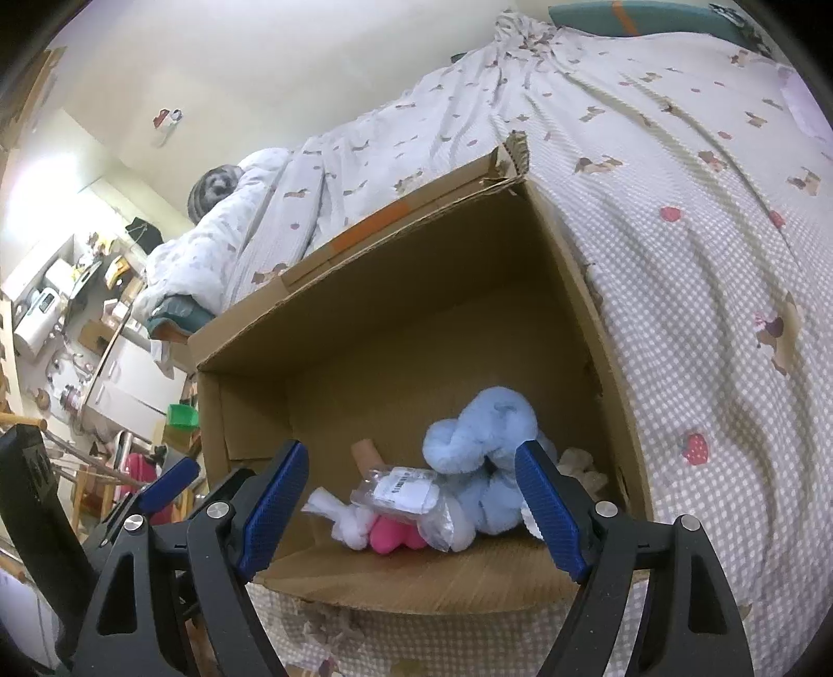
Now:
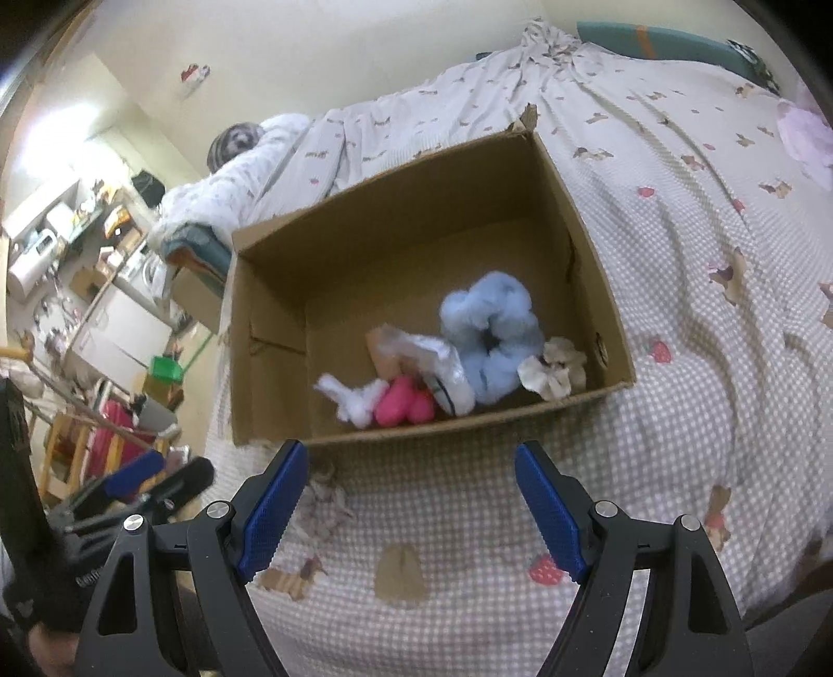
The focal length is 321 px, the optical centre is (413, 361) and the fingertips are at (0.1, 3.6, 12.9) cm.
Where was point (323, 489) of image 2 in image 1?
[329, 610]
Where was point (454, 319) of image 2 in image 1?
[440, 466]
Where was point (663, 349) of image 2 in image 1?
[699, 443]
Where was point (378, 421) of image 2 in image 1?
[373, 547]
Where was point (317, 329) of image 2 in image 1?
[304, 432]
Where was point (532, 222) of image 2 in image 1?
[536, 287]
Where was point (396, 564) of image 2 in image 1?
[405, 676]
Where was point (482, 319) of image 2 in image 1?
[474, 462]
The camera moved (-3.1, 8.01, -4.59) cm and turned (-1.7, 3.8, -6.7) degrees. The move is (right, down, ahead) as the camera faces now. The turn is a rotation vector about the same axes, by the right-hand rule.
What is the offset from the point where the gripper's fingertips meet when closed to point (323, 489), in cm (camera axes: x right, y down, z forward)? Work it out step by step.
Same point in image 1: (329, 610)
Lens distortion: too large to triangulate
Estimated depth ≈ 24.4 cm
Right of the camera ≈ -7.5 cm
Down from the camera ≈ 10.6 cm
From the fingertips = (right, down, depth) − fingertips = (-7.5, 10.6, 24.4) − (0.1, 3.6, 12.9) = (-7.6, 7.0, 11.5) cm
Between the fingers? no
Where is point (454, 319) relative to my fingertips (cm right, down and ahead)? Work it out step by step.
Same point in image 1: (440, 466)
Lens distortion: small
Without the rotation = (440, 466) rotated by (1.7, -3.8, 6.7) degrees = (407, 457)
Disparity in y = 457 − 319 = 138 px
Pixels from centre = 457 − 361 = 96 px
Depth = (focal length × move down − pixels from centre × move ahead) ÷ disparity = (321 × 8.01 − 96 × (-4.59)) ÷ 138 = (2571.21 − (-440.64)) ÷ 138 = 3011.85 ÷ 138 = 21.8 cm
Right of the camera = (x − centre x) × depth ÷ focal length = (454 − 413) × 21.8 ÷ 321 = 2.8 cm
Down from the camera = (y − centre y) × depth ÷ focal length = (319 − 361) × 21.8 ÷ 321 = -2.9 cm
From the fingertips = (right, down, depth) − fingertips = (2.8, -2.9, 21.8) − (0.1, 3.6, 12.9) = (2.7, -6.5, 8.9) cm
Between the fingers? no
